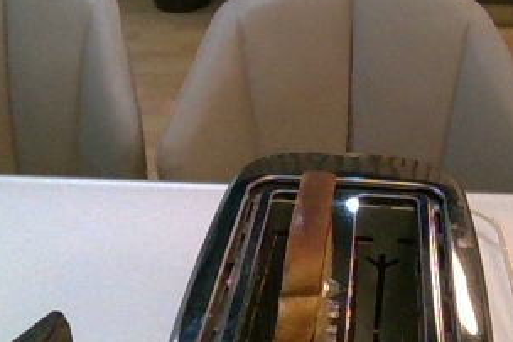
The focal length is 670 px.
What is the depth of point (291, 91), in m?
0.894
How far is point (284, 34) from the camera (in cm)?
88.2
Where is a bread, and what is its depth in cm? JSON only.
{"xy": [309, 250], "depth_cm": 32.7}
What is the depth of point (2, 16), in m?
0.963
